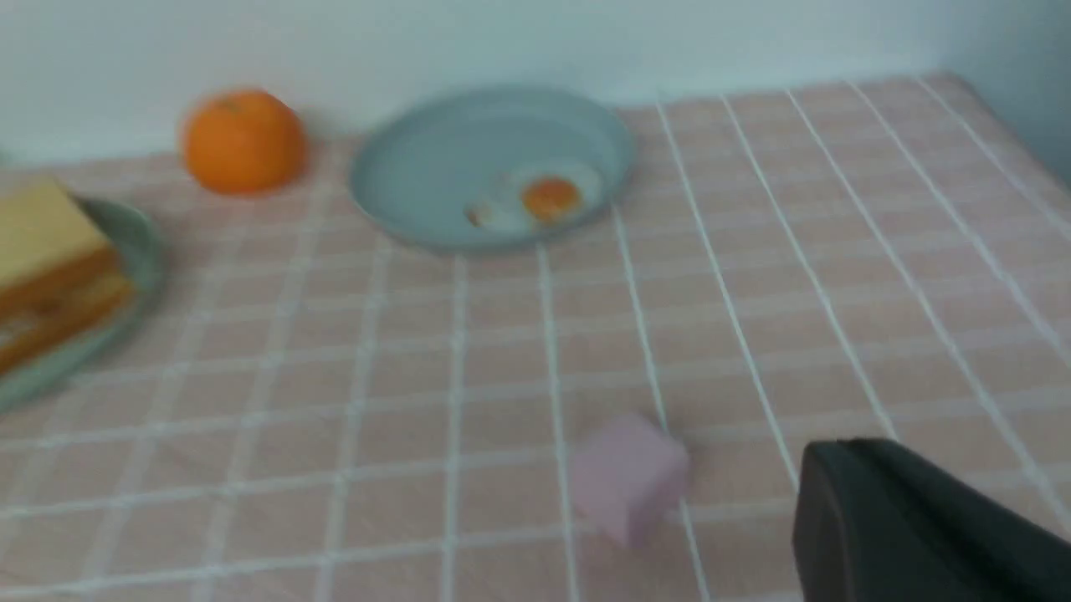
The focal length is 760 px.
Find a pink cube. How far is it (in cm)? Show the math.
Location: (630, 461)
Edges: (590, 518), (664, 433)
Span in pixels = sqrt((664 - 590)^2 + (518 - 433)^2) = 113 px
Real span ≈ 4.5 cm
Depth = focal length * real span / span in pixels = 760 * 4.5 / 113 = 30.3 cm
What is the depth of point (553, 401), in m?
0.358
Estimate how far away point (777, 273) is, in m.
0.413
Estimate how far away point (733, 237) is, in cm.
44.0
